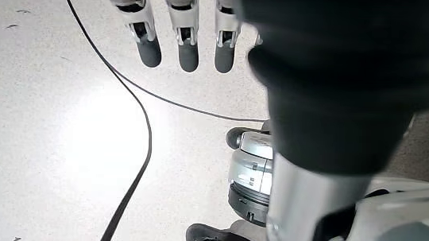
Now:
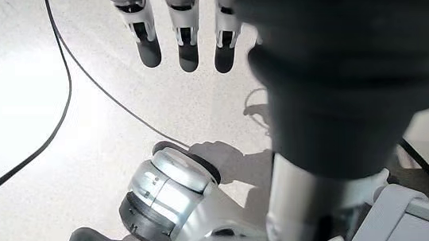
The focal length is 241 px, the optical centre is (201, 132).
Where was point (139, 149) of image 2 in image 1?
[214, 143]
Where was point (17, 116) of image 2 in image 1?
[106, 149]
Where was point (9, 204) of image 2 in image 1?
[126, 224]
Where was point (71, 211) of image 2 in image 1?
[177, 215]
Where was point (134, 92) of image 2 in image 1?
[190, 92]
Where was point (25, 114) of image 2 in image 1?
[111, 145]
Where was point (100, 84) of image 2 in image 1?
[159, 96]
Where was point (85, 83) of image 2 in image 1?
[147, 100]
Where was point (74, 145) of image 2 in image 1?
[158, 157]
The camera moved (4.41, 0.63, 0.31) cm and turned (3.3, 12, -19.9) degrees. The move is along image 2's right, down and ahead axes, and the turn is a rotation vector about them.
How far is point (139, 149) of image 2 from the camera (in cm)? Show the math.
Match in image 1: (214, 143)
Lens distortion: small
Corrected for the turn = (214, 143) rotated by (-3.3, -12, 19.9) degrees = (157, 152)
Parallax in x = 157 - 139 = 18 px
Pixels from centre = 157 - 201 = -44 px
Depth = (focal length * move right - pixels from centre * move ahead) / parallax = (241 * 4.41 - (-44) * 0.31) / 18 = (1062.81 - (-13.64)) / 18 = 1076.45 / 18 = 59.8 cm
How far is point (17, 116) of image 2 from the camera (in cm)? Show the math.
Match in image 1: (106, 149)
Lens distortion: too large to triangulate
Depth: about 56.1 cm
